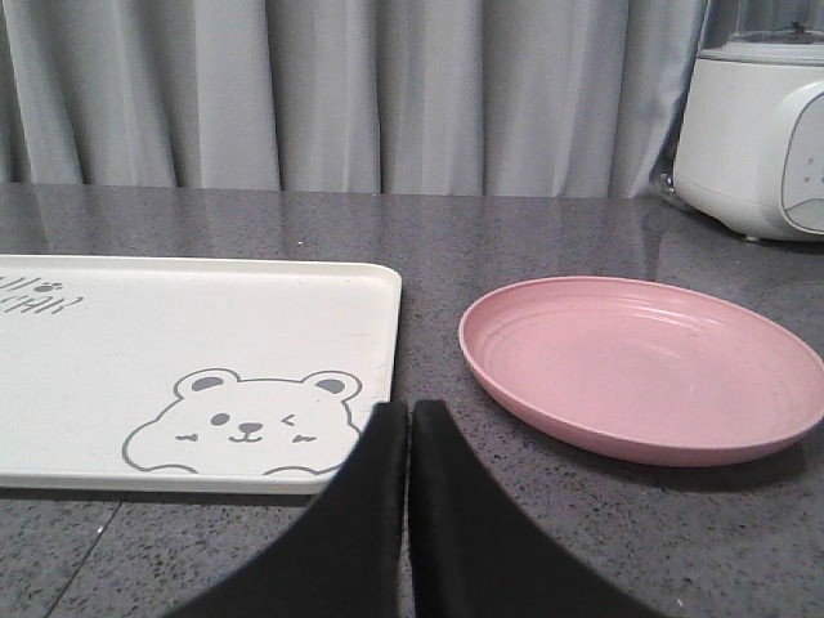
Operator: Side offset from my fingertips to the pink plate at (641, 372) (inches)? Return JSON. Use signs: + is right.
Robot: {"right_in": 5.4}
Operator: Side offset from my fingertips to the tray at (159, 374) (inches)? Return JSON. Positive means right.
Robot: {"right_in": -5.7}
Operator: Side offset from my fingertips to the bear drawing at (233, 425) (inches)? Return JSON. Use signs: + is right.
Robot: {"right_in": -3.5}
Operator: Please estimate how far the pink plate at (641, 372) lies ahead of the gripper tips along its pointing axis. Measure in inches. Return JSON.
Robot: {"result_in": 9.1}
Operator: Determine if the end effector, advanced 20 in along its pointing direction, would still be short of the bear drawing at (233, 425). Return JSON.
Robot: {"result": false}
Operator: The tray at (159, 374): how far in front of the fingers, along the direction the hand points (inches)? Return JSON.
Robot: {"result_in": 9.0}
